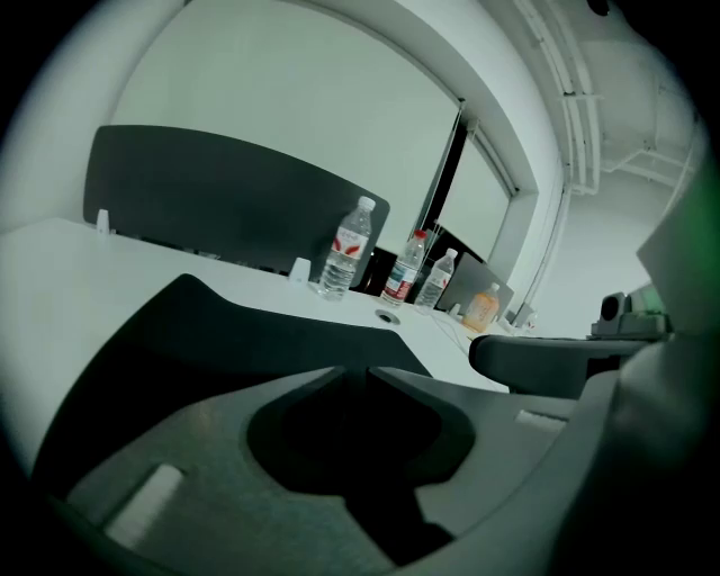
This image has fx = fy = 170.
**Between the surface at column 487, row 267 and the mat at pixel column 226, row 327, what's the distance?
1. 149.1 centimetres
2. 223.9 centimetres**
1

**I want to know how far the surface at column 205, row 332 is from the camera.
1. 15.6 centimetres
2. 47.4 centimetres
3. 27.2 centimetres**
1

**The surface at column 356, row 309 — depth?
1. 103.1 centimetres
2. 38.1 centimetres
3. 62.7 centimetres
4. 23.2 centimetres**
2

